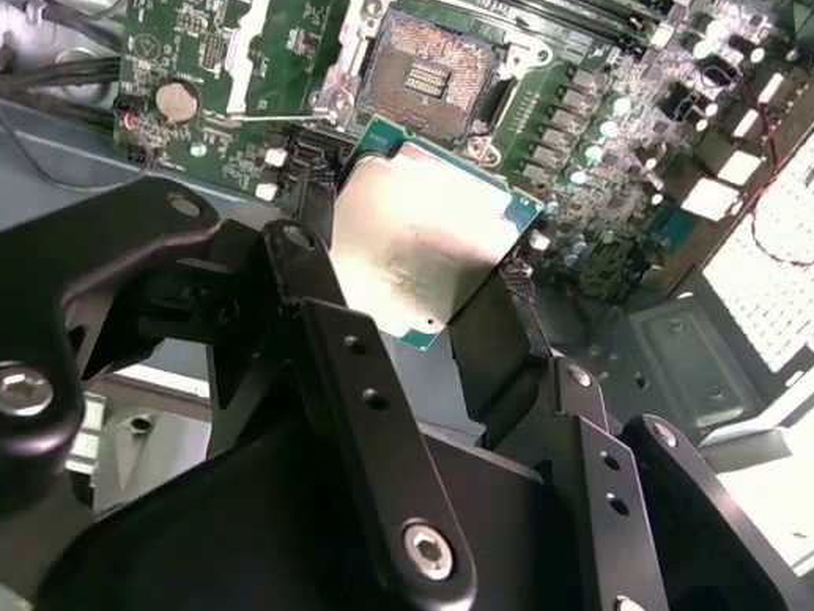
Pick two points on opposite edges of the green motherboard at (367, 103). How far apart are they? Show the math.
True size: about 32.1 cm
Edges: (118, 103), (791, 103)
Apparent size = 791 - 118 = 673 px
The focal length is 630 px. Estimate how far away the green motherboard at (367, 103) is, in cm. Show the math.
Depth = focal length * true size / apparent size = 630 * 32.1 / 673 = 30.0 cm
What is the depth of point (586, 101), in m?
0.305
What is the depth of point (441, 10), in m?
0.282
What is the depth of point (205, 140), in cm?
32.4
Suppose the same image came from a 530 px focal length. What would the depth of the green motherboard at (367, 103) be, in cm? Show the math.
Depth = focal length * true size / apparent size = 530 * 32.1 / 673 = 25.3 cm
